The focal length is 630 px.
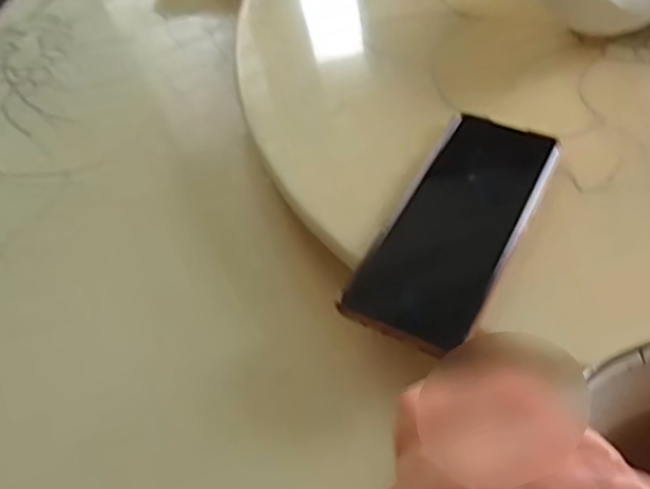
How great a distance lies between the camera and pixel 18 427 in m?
0.404

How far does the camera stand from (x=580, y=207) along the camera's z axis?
0.363m

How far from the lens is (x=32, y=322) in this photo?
1.455ft

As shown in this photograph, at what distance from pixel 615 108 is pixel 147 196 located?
1.124 ft

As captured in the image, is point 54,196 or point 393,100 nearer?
point 393,100

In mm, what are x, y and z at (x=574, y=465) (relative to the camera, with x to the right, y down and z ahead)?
(79, 68, 194)

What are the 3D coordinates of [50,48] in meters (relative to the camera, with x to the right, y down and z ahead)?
(-0.245, -0.182, 0.608)

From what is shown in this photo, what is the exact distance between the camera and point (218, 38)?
22.58 inches

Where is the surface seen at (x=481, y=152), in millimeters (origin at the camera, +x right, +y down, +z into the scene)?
(100, -58, 383)

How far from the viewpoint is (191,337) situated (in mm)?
444

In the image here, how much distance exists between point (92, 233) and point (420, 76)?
260 mm

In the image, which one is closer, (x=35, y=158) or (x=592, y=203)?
(x=592, y=203)

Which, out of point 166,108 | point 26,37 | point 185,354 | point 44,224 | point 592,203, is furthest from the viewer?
point 26,37

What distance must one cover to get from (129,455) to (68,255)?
0.489ft

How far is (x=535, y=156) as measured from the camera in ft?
1.222

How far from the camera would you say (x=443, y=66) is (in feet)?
1.468

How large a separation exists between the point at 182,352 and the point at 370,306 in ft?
0.515

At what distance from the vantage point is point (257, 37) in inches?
19.90

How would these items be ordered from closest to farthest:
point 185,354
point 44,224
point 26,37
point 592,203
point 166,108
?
point 592,203 → point 185,354 → point 44,224 → point 166,108 → point 26,37

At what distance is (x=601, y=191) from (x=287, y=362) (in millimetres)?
232

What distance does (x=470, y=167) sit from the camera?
1.246 ft

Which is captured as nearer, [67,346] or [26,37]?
[67,346]
